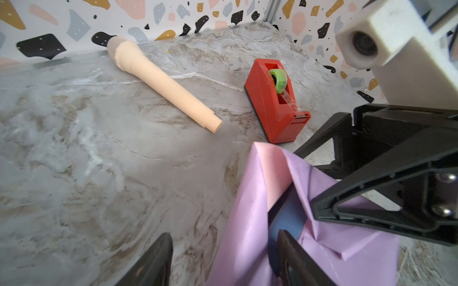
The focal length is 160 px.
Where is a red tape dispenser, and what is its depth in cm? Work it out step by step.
Pixel: (268, 84)
Edge pixels: (258, 59), (294, 139)
Span in pixels = sqrt((294 - 258)^2 + (139 - 59)^2) = 88 px
Actual span: about 16.2 cm
Distance = focal length * actual span / span in pixels = 160 * 16.2 / 88 = 29.5 cm
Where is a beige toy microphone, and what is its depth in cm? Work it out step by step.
Pixel: (124, 52)
Edge pixels: (109, 39), (215, 132)
Span in pixels = sqrt((215 - 109)^2 + (132 - 39)^2) = 141 px
Actual span: about 23.2 cm
Distance = focal length * actual span / span in pixels = 160 * 23.2 / 141 = 26.3 cm
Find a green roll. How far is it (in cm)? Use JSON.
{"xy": [277, 73], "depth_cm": 28.5}
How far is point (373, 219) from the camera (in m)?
0.103
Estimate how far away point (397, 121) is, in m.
0.115
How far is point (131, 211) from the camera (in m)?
0.198
